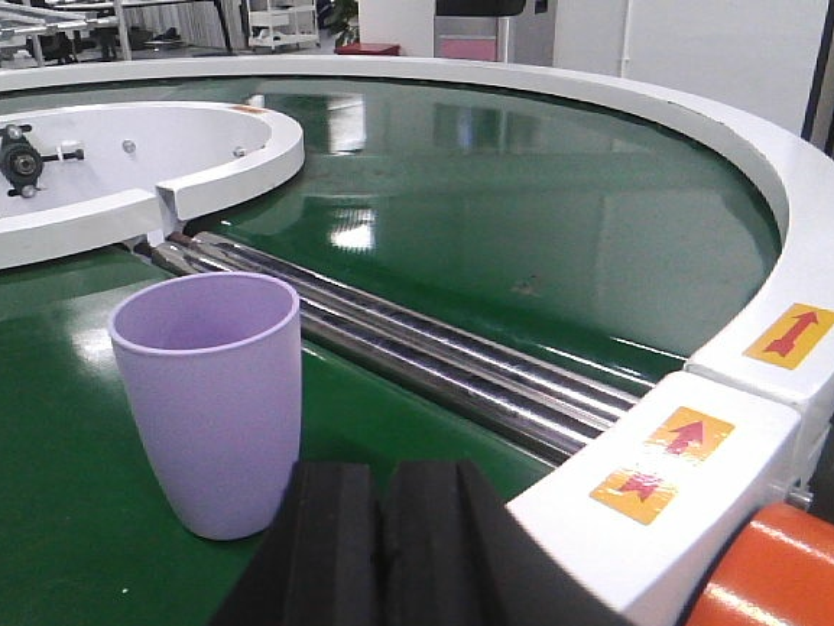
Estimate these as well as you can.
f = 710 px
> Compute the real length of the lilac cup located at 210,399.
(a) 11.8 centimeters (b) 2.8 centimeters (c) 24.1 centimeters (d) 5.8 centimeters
(a) 11.8 centimeters
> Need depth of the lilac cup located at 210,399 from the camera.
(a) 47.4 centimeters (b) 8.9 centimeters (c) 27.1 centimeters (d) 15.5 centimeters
(c) 27.1 centimeters
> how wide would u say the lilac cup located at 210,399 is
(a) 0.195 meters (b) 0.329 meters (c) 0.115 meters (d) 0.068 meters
(d) 0.068 meters
